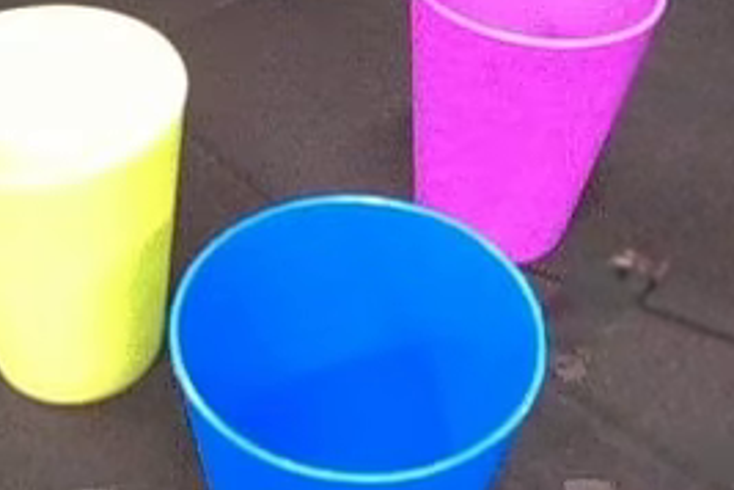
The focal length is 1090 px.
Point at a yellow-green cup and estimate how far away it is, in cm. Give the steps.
Location: (34, 119)
Opposite edges: (37, 6), (37, 397)
Apparent size = 397 - 6 = 391 px
True size ≈ 9.5 cm
Depth = focal length × true size / apparent size = 1090 × 9.5 / 391 = 26.5 cm
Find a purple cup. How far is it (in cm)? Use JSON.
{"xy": [537, 9], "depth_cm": 30.8}
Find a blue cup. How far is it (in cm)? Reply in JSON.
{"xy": [358, 339], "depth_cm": 22.8}
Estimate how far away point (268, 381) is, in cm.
22.7
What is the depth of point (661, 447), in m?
0.26
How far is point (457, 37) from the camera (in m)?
0.26
